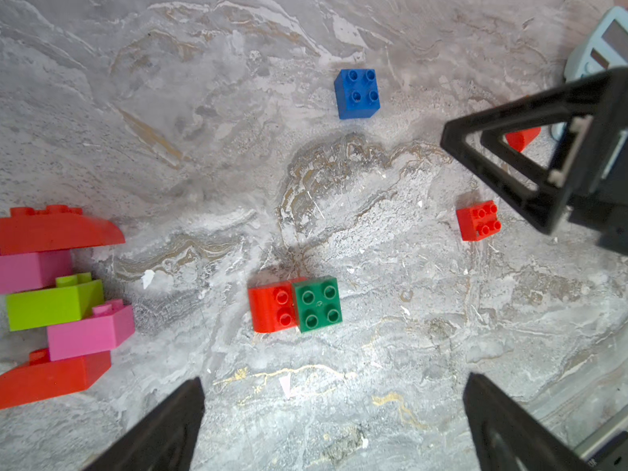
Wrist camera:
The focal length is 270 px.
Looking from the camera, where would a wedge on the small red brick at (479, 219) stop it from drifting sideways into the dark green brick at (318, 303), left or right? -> Left
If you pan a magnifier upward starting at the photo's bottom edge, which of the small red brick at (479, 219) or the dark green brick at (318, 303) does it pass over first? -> The dark green brick
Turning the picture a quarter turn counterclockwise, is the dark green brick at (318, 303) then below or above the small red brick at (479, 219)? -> Below
